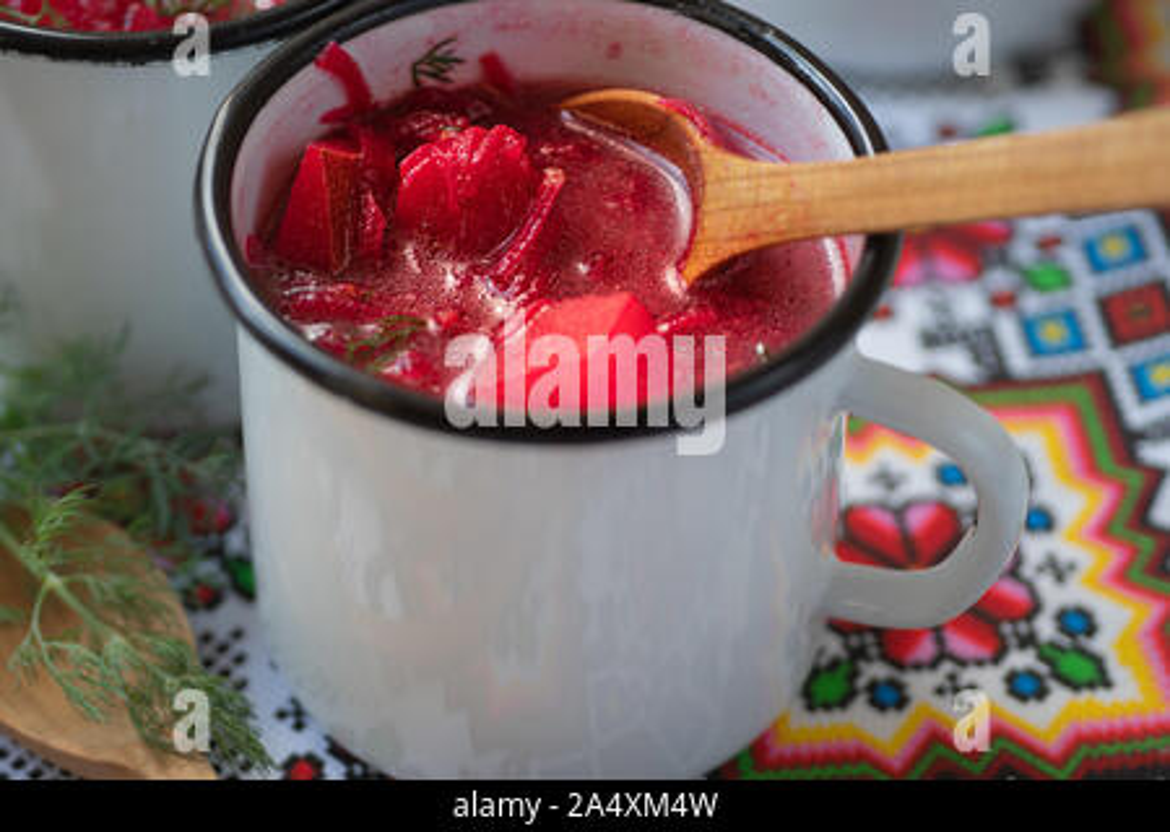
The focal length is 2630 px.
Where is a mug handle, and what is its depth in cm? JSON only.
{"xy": [981, 471], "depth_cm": 36.0}
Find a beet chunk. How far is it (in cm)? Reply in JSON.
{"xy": [588, 354], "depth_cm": 34.6}
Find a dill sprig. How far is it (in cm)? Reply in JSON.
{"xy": [386, 339], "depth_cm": 36.2}
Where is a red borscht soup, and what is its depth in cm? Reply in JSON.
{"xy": [513, 235], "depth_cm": 38.0}
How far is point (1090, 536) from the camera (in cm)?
41.8
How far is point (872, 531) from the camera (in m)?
0.420
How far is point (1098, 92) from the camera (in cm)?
48.8
